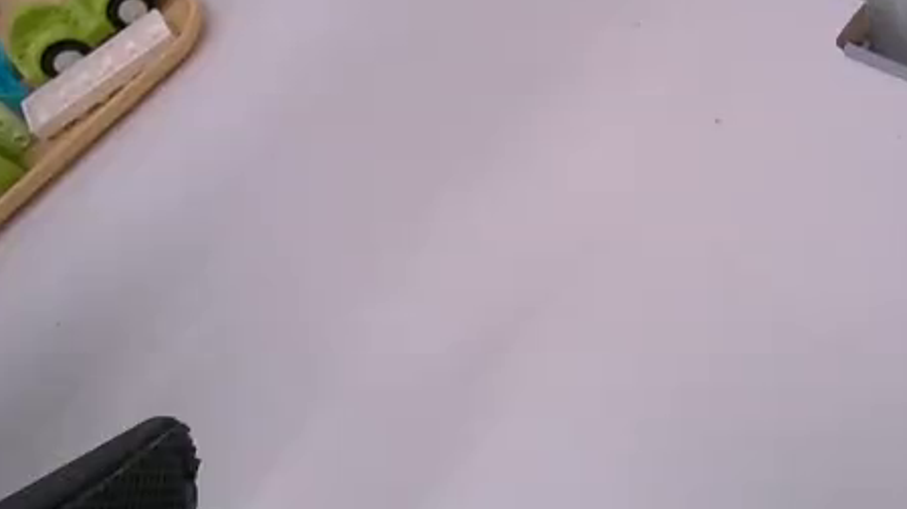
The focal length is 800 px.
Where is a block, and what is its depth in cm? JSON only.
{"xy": [110, 67], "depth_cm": 46.2}
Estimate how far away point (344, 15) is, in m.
0.454
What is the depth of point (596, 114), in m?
0.366
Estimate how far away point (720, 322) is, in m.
0.297
